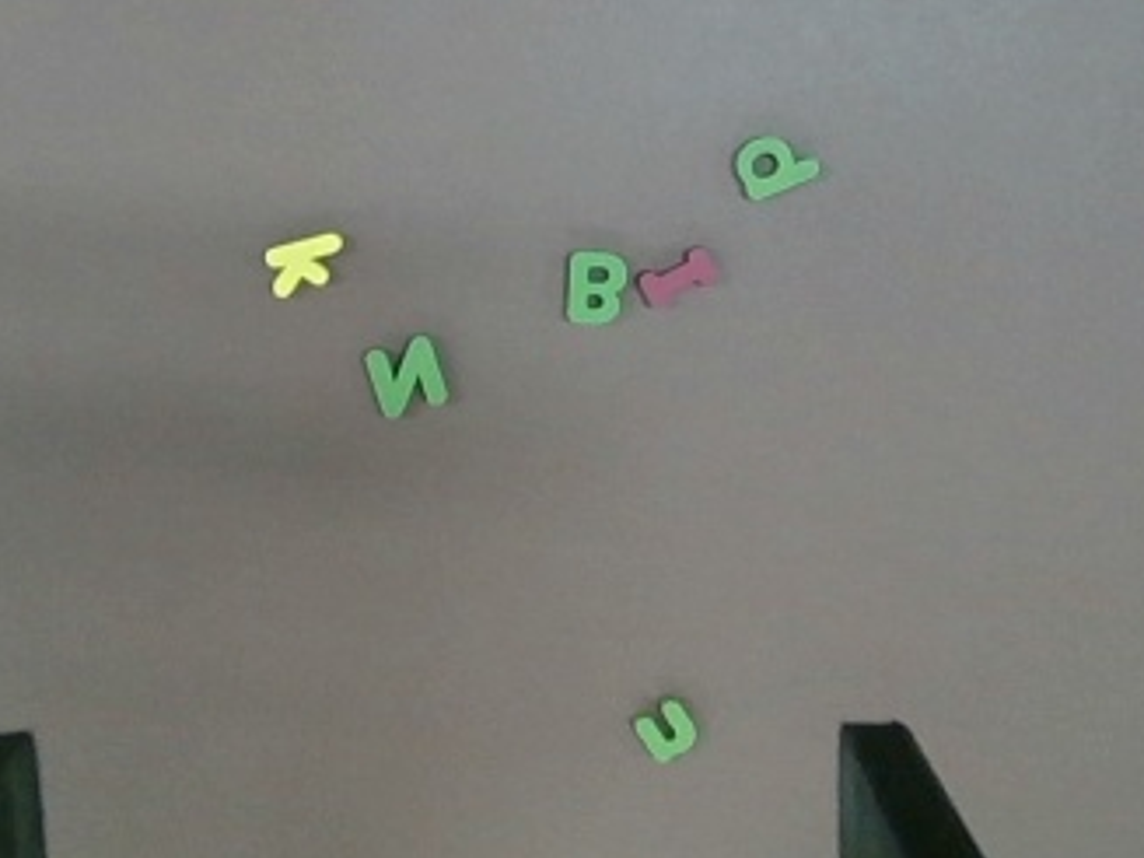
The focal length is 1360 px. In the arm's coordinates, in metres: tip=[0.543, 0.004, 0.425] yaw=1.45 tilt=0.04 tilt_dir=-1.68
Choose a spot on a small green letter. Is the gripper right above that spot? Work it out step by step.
Small green letter: at (599, 274)
Going straight down, the gripper lands at: (540, 276)
Offset right in the picture ~ 0.026 m
Offset up in the picture ~ 0.000 m
Picture right, in the arm's axes = (cos(yaw), sin(yaw)) = (cos(1.45), sin(1.45)) = (0.121, 0.993)
Picture up, in the arm's axes = (-sin(yaw), cos(yaw)) = (-0.993, 0.121)
Move = offset right * picture right + offset up * picture up = 0.026 * (0.121, 0.993) + 0.000 * (-0.993, 0.121) = (0.003, 0.026) m
New position = tip + move = (0.543, 0.004) + (0.003, 0.026) = (0.546, 0.030) m
Length of the move = sqrt(0.003**2 + 0.026**2) = 0.026 m
Lined up (within 0.02 m)? 0.026 >= 0.02, so no
